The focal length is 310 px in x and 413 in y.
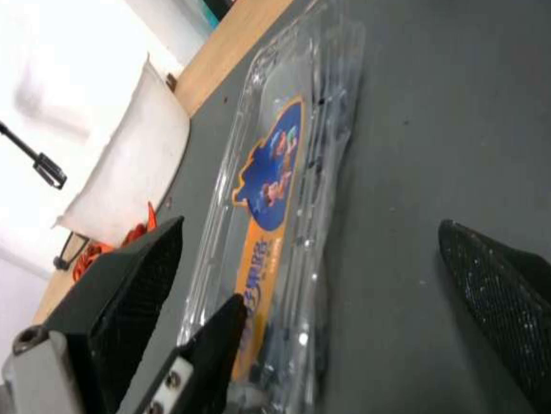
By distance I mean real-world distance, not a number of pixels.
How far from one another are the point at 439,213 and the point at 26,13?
795 millimetres

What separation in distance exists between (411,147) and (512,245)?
0.215 feet

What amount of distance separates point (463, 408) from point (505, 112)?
0.10 m

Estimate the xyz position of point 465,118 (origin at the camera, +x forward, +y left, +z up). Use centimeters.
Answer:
(14.9, -9.4, 3.3)

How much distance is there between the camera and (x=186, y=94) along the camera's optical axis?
567mm

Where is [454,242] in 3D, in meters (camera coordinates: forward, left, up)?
(0.107, -0.064, -0.010)

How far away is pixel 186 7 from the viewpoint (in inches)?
30.12

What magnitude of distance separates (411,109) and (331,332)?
0.11 meters

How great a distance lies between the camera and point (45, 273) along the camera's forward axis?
1.12 meters

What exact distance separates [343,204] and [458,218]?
0.217 ft

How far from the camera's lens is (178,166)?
420 mm

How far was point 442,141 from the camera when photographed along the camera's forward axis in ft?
0.50

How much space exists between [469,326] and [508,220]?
1.40 inches

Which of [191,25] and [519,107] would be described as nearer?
[519,107]

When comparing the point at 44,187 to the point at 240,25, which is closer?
the point at 240,25

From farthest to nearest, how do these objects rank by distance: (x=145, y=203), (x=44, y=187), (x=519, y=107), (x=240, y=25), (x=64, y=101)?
(x=44, y=187) → (x=64, y=101) → (x=240, y=25) → (x=145, y=203) → (x=519, y=107)

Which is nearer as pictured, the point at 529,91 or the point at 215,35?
the point at 529,91

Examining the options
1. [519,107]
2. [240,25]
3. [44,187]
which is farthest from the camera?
[44,187]

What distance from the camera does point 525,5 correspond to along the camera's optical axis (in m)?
0.15

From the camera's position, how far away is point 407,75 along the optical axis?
0.19m

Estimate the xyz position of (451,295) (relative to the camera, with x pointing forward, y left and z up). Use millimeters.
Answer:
(121, -71, -27)

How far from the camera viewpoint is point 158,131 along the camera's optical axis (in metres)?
0.39

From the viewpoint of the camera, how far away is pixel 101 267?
88 millimetres
